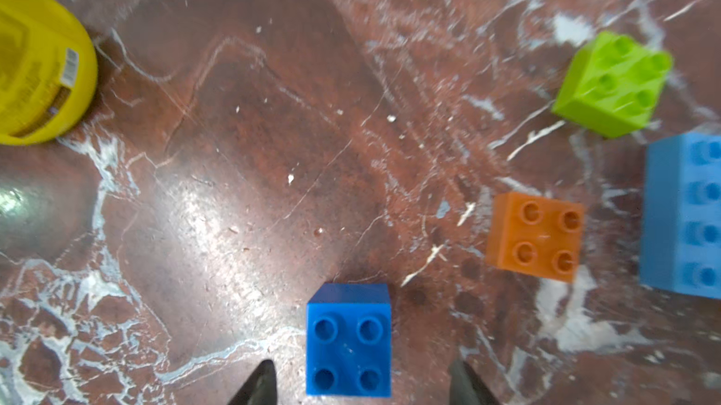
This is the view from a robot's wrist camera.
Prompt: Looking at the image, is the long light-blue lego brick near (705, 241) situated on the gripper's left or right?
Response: right

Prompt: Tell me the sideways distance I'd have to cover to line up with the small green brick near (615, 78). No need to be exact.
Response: 0.11 m to the right

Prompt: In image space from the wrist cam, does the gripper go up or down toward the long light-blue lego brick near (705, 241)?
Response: up

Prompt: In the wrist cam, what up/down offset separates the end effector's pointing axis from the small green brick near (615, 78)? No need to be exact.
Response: 0.07 m up

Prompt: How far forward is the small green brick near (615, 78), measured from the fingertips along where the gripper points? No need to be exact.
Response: 0.08 m

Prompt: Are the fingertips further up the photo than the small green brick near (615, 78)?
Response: no

